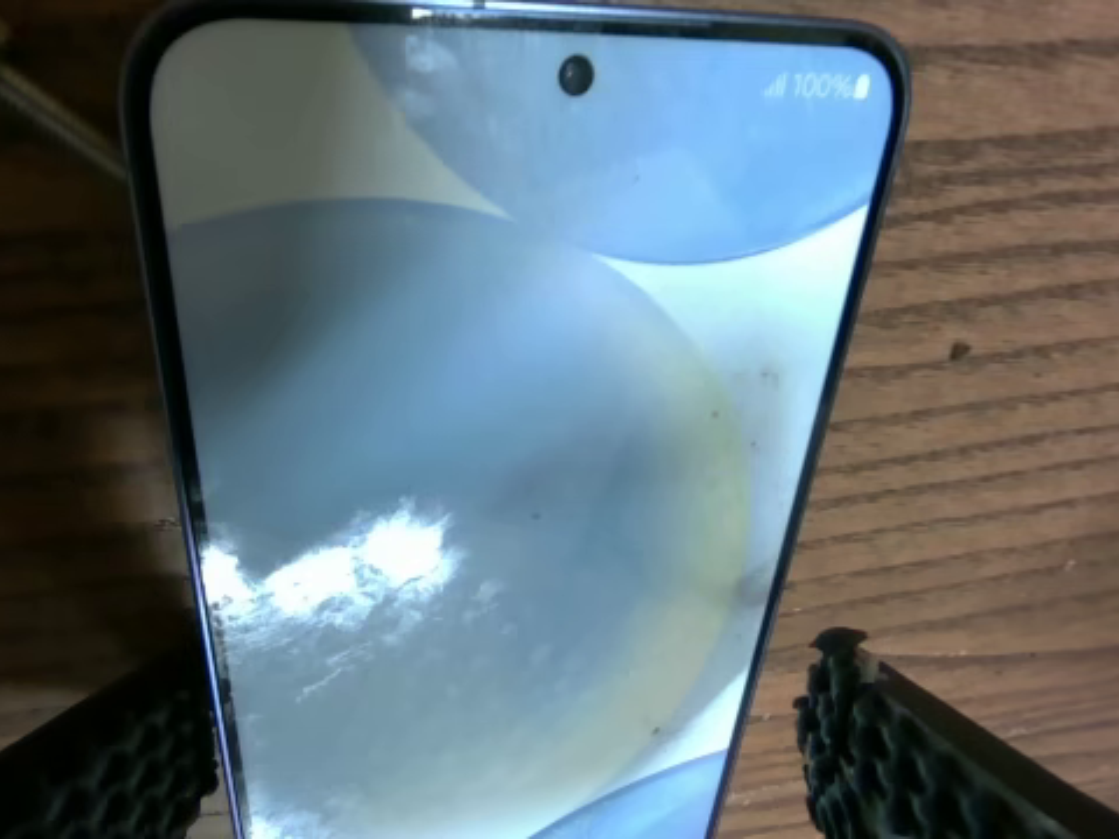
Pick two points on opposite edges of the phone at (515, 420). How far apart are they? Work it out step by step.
Physical size ≈ 7.5 cm
Edges: (169, 420), (826, 420)
Size in the image = 826 - 169 = 657 px
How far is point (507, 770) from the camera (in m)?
0.105
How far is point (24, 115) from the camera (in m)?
0.066
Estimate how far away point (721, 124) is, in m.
0.072
